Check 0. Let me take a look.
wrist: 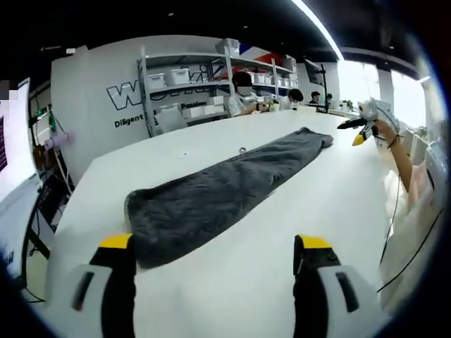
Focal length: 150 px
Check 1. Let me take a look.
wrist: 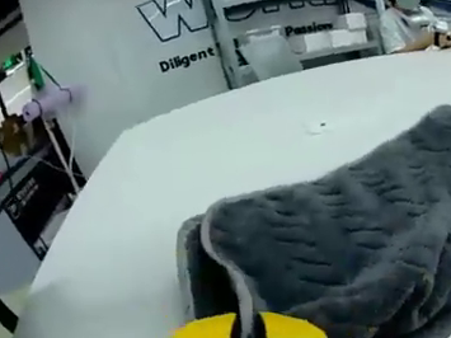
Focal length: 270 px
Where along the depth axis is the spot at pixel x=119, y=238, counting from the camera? 0.31 m
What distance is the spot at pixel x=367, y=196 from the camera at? 0.19 m
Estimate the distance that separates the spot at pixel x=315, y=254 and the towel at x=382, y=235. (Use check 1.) 0.05 m
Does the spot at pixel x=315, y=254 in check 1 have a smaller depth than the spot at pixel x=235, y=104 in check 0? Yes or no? yes
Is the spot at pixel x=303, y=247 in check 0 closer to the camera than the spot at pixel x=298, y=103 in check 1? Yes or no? yes
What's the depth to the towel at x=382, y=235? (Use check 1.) 0.15 m
